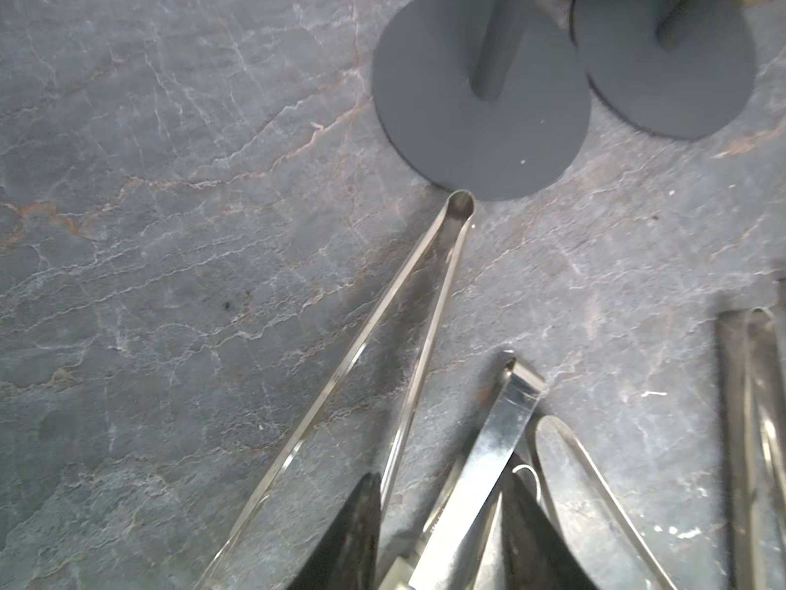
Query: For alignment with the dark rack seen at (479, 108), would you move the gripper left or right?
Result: With respect to the fingers, the dark rack seen at (479, 108) is located on the right.
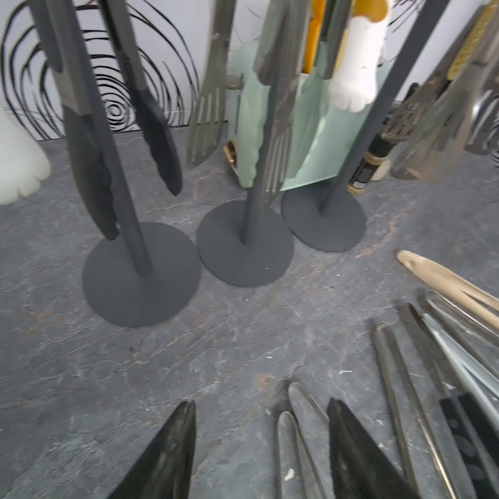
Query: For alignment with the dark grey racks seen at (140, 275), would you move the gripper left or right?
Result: With respect to the fingers, the dark grey racks seen at (140, 275) is located on the left.
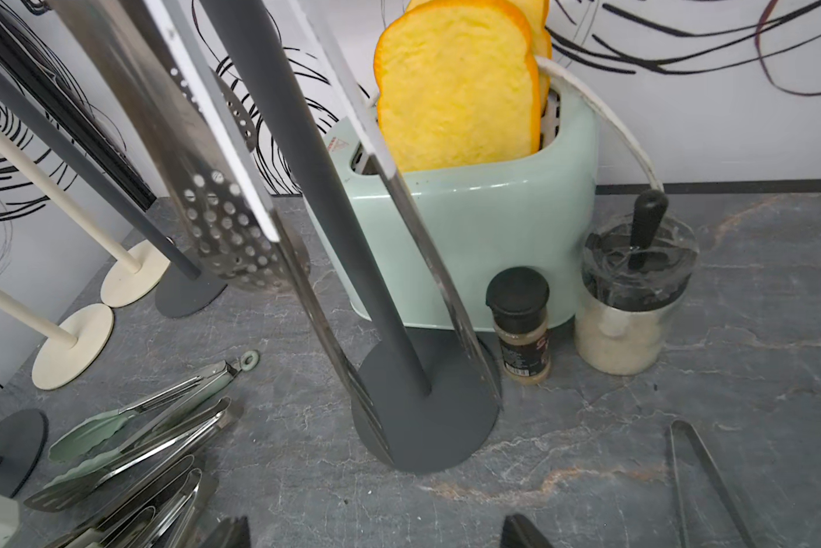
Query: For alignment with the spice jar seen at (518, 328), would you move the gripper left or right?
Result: With respect to the fingers, the spice jar seen at (518, 328) is located on the right.
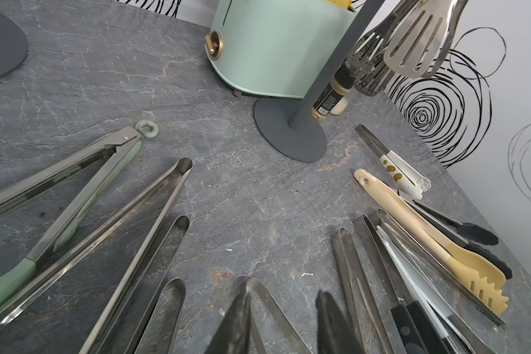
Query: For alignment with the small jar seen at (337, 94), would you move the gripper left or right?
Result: With respect to the fingers, the small jar seen at (337, 94) is located on the right.
